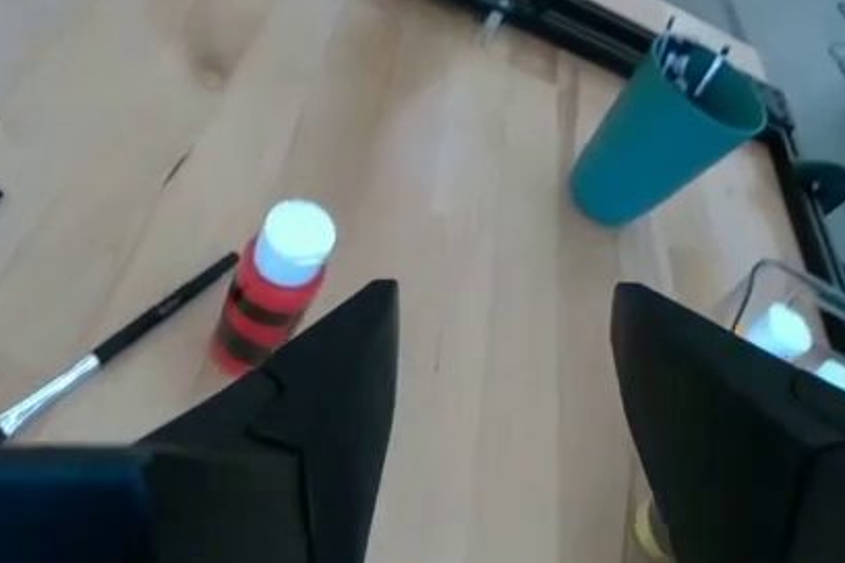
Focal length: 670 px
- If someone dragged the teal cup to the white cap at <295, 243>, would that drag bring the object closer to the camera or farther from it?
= closer
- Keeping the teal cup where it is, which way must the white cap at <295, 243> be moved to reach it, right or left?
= right
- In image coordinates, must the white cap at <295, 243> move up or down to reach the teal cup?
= up
